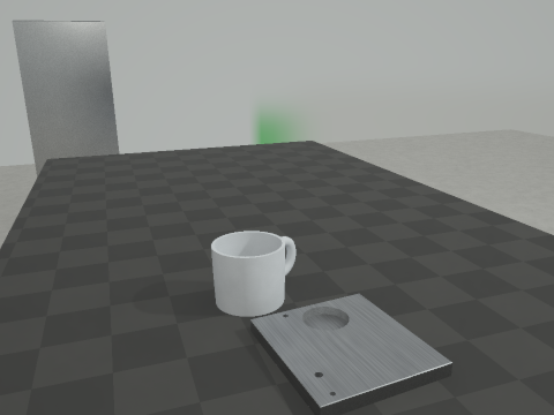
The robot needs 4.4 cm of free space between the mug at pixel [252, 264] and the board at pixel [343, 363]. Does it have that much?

no

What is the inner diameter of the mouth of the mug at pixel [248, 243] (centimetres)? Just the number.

6.5

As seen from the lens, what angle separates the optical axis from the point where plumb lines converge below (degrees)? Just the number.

73

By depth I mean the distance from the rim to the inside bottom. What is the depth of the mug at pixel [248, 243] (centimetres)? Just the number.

5.5

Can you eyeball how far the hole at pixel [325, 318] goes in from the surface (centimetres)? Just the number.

0.8

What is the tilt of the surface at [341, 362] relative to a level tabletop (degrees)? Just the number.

0

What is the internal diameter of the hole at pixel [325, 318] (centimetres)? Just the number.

4.1

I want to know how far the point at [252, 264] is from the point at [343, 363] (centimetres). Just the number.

12.3

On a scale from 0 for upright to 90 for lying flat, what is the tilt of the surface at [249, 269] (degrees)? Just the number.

1

